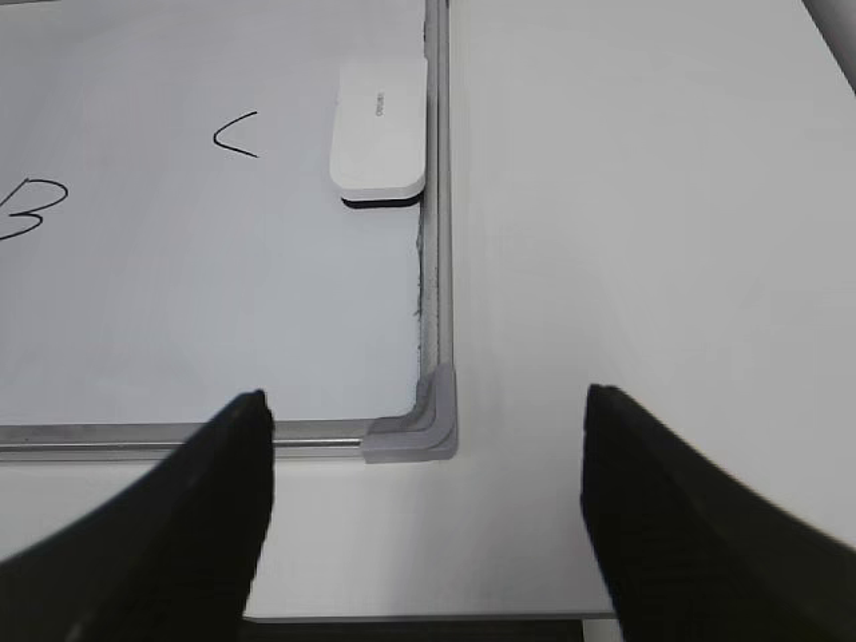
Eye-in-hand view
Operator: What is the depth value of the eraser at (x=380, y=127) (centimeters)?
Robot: 42.3
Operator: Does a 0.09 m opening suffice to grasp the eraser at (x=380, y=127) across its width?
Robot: yep
